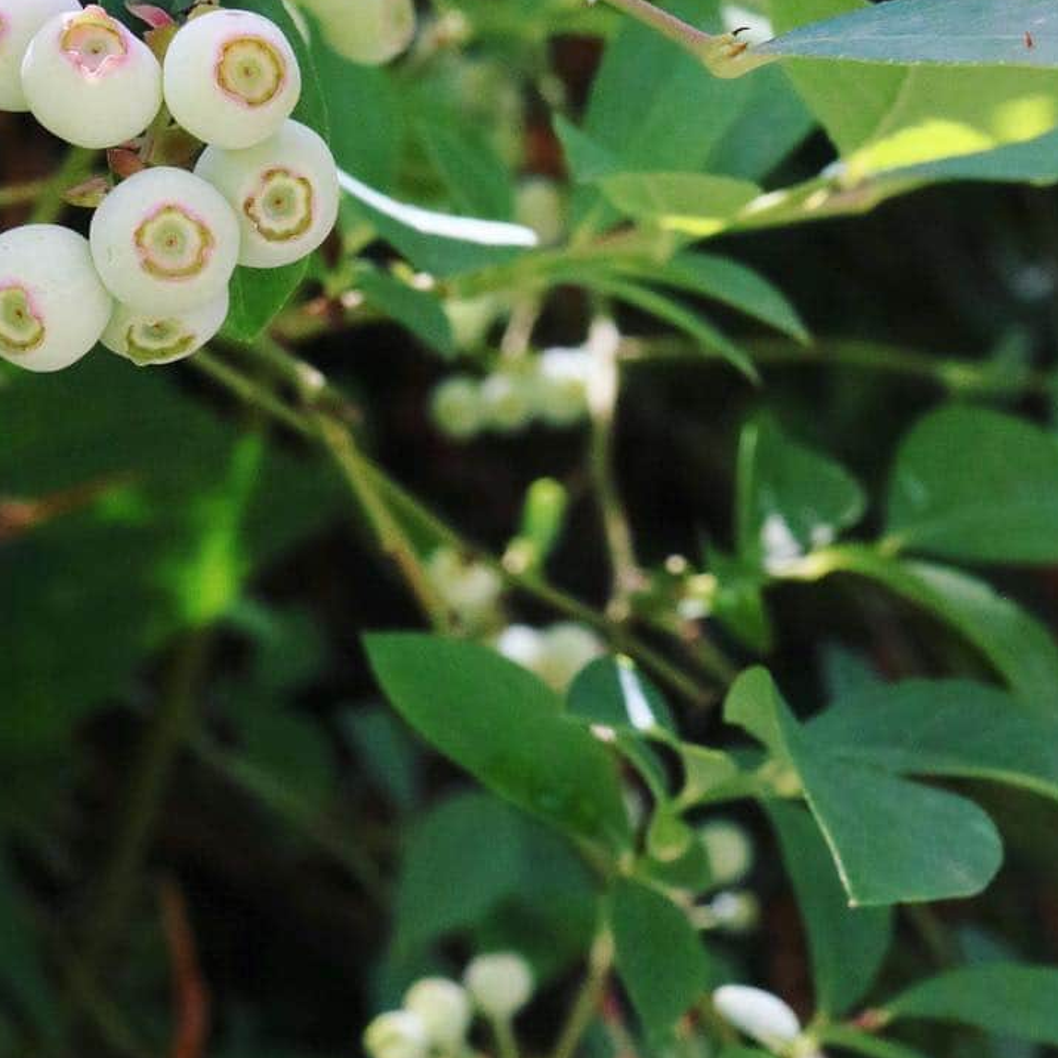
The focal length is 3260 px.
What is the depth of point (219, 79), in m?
0.26
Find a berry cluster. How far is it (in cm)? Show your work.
Position in the image: (157, 201)
Endpoints: (122, 22), (162, 361)
Size in the image = sqrt((162 - 122)^2 + (361 - 22)^2) = 341 px
Real size: about 2.7 cm
Distance from the camera = focal length * real size / size in the image = 3260 * 2.7 / 341 = 25.8 cm
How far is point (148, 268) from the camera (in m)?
0.26
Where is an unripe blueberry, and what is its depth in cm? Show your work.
Position in the image: (164, 241)
Endpoints: (99, 207), (231, 275)
Size in the image = sqrt((231 - 99)^2 + (275 - 207)^2) = 148 px
Real size: about 1.2 cm
Distance from the camera = focal length * real size / size in the image = 3260 * 1.2 / 148 = 26.4 cm
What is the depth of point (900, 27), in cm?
26.0
